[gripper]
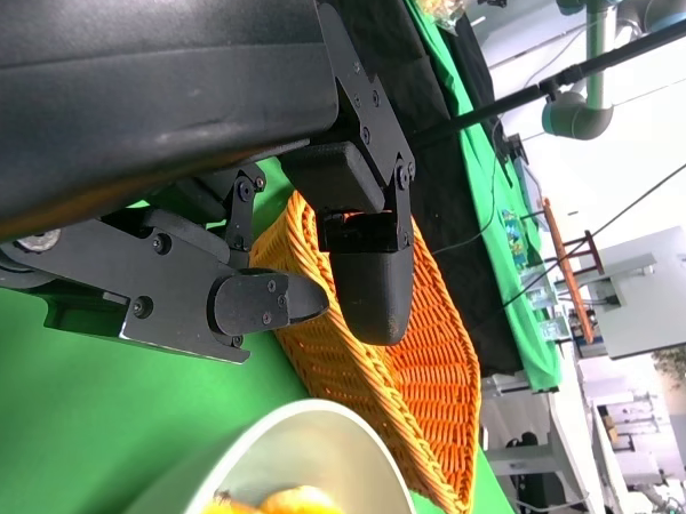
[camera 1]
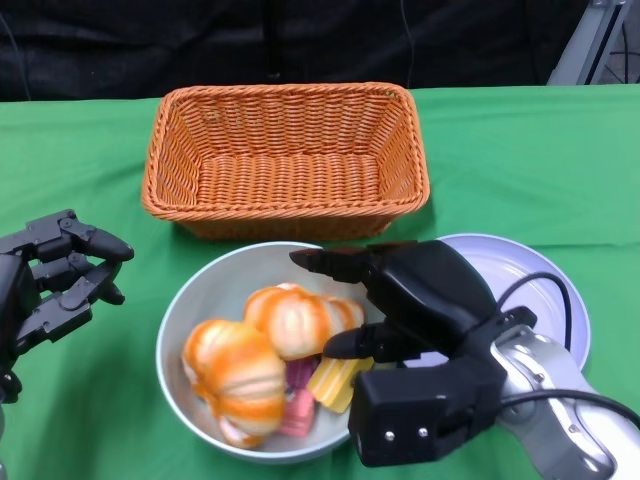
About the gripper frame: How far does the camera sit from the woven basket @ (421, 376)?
The depth is 0.475 m.

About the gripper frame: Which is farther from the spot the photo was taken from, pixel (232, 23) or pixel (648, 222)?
Pixel (648, 222) is deeper.

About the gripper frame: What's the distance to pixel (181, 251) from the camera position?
I'd say 0.093 m.

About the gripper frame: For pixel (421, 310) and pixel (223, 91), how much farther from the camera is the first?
About 0.407 m.

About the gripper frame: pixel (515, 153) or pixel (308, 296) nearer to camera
Pixel (308, 296), it seems.

